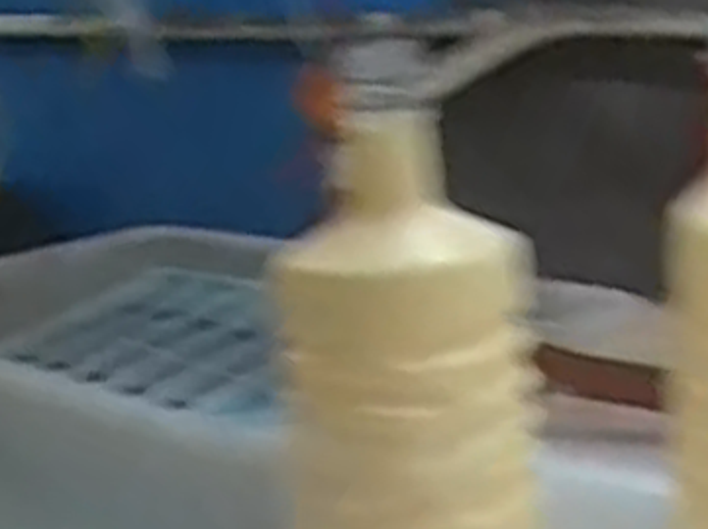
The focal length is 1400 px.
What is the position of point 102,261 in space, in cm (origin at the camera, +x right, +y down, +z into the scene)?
(-19.8, -0.2, 109.7)

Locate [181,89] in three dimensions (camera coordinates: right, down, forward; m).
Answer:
(-0.150, -0.152, 1.210)

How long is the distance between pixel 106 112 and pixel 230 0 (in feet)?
0.47

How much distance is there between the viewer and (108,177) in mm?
1210

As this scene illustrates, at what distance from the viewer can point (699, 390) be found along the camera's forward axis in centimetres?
59.8

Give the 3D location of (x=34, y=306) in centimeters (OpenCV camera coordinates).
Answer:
(-24.0, 3.2, 103.7)

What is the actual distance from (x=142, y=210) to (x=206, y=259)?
127 millimetres

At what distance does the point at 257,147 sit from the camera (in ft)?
4.27

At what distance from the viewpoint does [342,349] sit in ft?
1.90

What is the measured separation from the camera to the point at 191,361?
96.2 cm

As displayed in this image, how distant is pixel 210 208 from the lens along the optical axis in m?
1.31

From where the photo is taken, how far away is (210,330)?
970 mm

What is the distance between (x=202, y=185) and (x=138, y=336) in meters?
0.32

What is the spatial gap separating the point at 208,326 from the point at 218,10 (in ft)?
1.09

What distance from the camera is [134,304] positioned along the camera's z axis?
1.05 meters

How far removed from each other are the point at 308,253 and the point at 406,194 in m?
0.05

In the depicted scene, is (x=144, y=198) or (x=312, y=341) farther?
(x=144, y=198)

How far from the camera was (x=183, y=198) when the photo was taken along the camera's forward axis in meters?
1.28

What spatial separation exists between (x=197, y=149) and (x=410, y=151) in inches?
28.21
